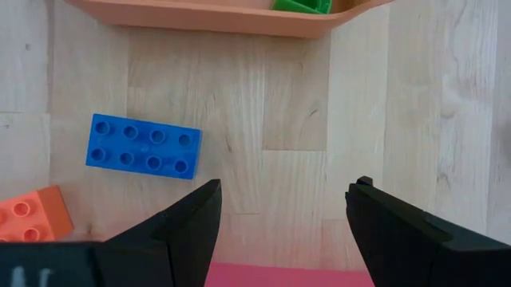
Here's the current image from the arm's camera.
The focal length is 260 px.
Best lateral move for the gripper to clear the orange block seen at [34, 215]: right.
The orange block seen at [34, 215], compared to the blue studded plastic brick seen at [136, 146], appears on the left side in the image.
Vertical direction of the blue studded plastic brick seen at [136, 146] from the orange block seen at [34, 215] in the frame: up
